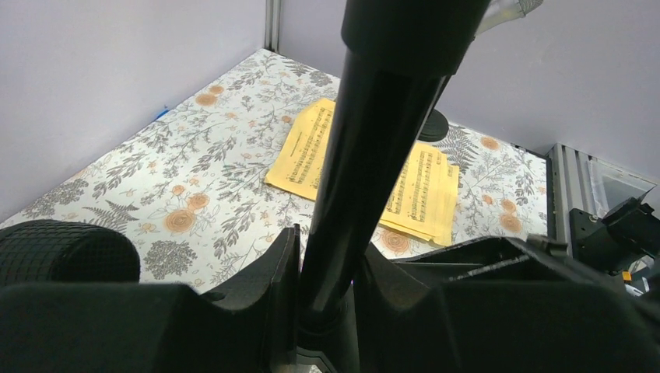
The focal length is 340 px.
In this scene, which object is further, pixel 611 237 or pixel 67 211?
pixel 611 237

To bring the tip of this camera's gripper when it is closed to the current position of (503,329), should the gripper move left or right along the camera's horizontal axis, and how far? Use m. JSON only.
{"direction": "right", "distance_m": 0.018}

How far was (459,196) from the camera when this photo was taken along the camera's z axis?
59.4 centimetres

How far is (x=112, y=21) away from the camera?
17.95 inches

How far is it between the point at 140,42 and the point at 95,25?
0.076m

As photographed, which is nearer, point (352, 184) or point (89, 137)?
point (352, 184)

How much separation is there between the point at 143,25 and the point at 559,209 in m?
0.775

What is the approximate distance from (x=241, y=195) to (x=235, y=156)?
0.088 meters

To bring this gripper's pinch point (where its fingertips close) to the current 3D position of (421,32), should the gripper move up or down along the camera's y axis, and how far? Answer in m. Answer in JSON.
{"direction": "up", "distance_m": 0.044}

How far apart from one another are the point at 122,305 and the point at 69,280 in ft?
0.369

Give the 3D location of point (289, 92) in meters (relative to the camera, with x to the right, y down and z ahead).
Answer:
(-0.090, -0.212, 0.723)

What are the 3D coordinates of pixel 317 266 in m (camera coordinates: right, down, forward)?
(-0.004, 0.022, 0.099)

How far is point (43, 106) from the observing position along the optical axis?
1.379 ft

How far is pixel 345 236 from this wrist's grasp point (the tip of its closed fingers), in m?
0.062

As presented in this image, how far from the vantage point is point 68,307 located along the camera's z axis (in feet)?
0.107

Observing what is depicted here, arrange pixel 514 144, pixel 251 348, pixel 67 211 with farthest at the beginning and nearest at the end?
pixel 514 144 > pixel 67 211 > pixel 251 348

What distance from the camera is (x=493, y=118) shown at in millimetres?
776

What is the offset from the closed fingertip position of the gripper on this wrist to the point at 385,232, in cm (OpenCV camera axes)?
(8.5, 4.7, 36.7)

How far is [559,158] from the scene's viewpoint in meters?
0.719

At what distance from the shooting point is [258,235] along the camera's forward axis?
475 millimetres

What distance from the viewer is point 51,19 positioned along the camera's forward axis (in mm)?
388

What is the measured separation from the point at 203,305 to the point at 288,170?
0.528 m

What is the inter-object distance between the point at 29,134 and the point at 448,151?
67.0cm

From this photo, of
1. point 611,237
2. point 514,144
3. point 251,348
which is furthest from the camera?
point 514,144

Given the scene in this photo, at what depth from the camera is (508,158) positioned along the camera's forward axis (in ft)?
2.272

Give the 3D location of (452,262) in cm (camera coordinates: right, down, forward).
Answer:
(6.4, 3.8, 17.6)

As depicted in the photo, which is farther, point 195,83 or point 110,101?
point 195,83
